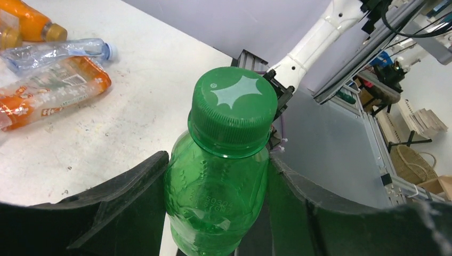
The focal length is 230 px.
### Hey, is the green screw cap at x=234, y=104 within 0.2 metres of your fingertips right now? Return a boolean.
True

